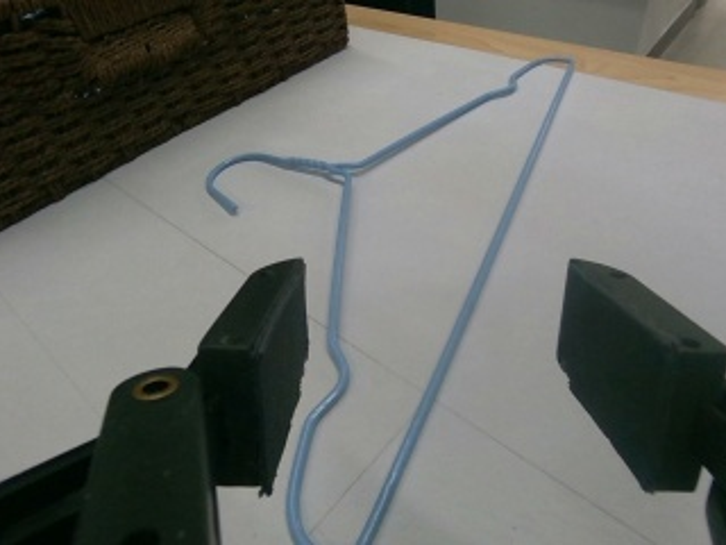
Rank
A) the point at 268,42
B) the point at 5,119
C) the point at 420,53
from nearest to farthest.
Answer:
1. the point at 5,119
2. the point at 268,42
3. the point at 420,53

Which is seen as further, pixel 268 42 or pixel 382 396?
pixel 268 42

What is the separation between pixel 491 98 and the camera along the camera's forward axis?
36.3cm

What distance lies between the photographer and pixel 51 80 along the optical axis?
30.8 cm

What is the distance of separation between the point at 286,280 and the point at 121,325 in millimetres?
192

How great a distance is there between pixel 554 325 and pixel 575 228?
0.069 m

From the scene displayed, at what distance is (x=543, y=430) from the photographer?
18.1cm

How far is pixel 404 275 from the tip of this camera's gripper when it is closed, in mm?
136

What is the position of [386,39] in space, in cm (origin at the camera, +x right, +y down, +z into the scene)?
(2.3, -22.2, 46.8)

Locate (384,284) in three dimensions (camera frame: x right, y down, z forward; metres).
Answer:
(0.011, 0.006, 0.245)

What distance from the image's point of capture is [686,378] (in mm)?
67

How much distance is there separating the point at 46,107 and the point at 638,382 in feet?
1.175

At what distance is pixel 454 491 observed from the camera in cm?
17.1

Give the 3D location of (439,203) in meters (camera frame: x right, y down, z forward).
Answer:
(0.044, -0.040, 0.285)

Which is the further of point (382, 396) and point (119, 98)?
point (119, 98)

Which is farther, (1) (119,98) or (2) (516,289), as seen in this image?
(1) (119,98)

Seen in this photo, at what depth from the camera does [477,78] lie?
390mm

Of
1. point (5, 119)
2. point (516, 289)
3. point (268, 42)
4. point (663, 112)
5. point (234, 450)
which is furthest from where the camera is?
point (268, 42)

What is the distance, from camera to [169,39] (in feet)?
1.135

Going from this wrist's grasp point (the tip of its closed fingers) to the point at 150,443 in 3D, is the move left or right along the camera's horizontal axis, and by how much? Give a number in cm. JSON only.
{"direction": "left", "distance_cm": 3.9}

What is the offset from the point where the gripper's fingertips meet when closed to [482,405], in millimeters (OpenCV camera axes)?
(32, 46, 80)

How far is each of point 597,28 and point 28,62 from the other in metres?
1.751

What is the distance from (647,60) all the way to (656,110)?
132mm

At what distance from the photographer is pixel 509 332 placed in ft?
0.703

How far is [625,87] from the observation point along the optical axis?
0.351 metres

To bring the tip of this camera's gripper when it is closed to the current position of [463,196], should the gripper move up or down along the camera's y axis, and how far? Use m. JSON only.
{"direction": "up", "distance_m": 0.051}

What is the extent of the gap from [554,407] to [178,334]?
17.3cm
